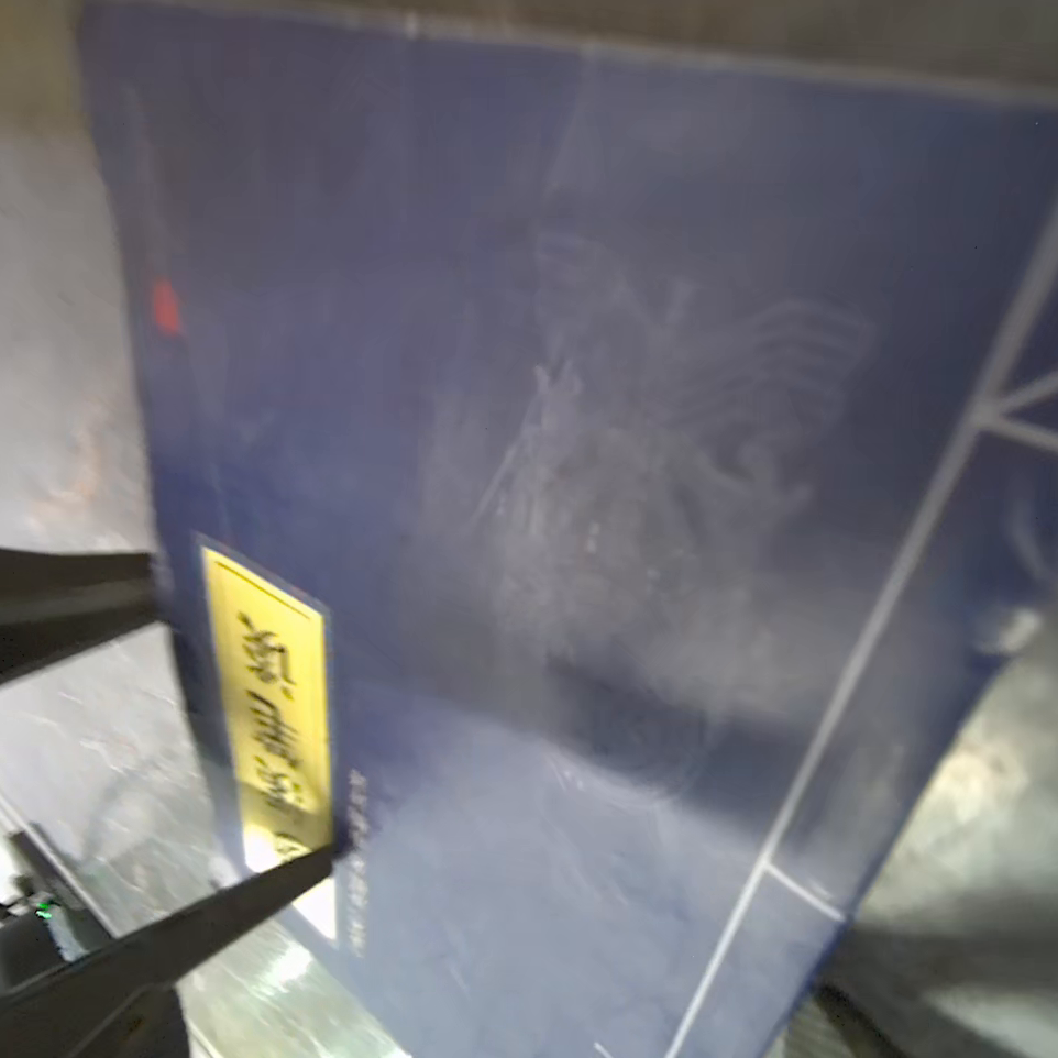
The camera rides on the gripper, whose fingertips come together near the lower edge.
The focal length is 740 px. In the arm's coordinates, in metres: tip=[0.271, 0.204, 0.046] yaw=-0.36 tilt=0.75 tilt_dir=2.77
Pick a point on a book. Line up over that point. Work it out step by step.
Book: pixel (555, 546)
Spot straight below the gripper: (585, 908)
Offset right in the picture ≈ -0.006 m
Offset up in the picture ≈ 0.053 m
Picture right, in the arm's axes = (cos(yaw), sin(yaw)) = (cos(-0.36), sin(-0.36)) = (0.936, -0.352)
Picture up, in the arm's axes = (-sin(yaw), cos(yaw)) = (0.352, 0.936)
Move = offset right × picture right + offset up × picture up = -0.006 × (0.936, -0.352) + 0.053 × (0.352, 0.936) = (0.013, 0.052) m
Target = tip + move = (0.271, 0.204) + (0.013, 0.052) = (0.284, 0.256) m
Length of the move = √(0.013² + 0.052²) = 0.054 m
Lined up already (within 0.02 m)? 0.054 ≥ 0.02, so no
